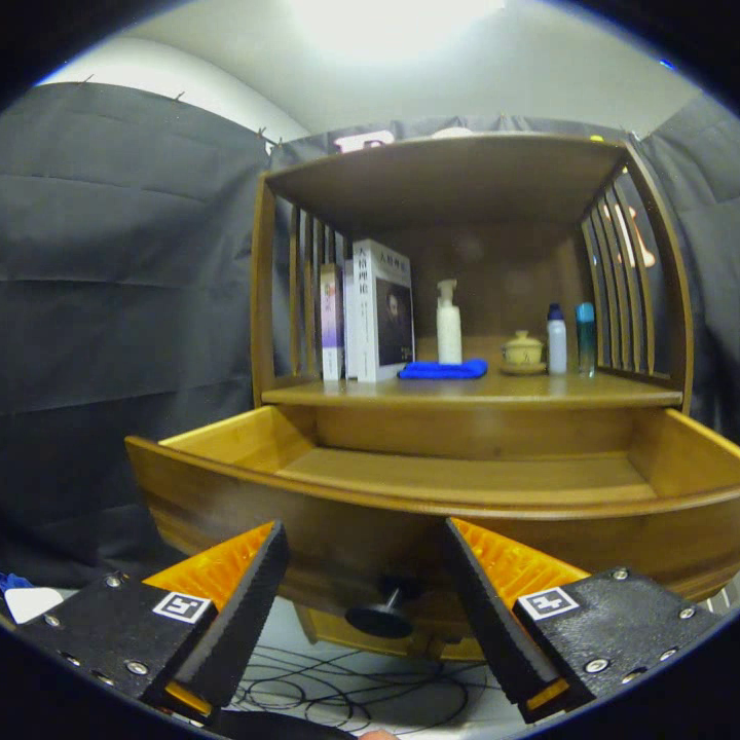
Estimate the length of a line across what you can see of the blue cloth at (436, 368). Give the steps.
Physical span ≈ 14.5 cm
Opposite edges: (404, 368), (486, 368)
Span in pixels = 486 − 404 = 82 px
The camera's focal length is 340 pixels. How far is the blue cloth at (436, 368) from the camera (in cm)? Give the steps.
Distance = focal length × physical span ÷ span in pixels = 340 × 14.5 ÷ 82 = 60.1 cm
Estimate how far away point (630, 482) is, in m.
0.298
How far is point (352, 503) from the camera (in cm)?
16.1
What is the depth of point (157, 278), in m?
0.854
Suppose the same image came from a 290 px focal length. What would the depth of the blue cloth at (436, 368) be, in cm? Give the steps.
Distance = focal length × physical span ÷ span in pixels = 290 × 14.5 ÷ 82 = 51.3 cm
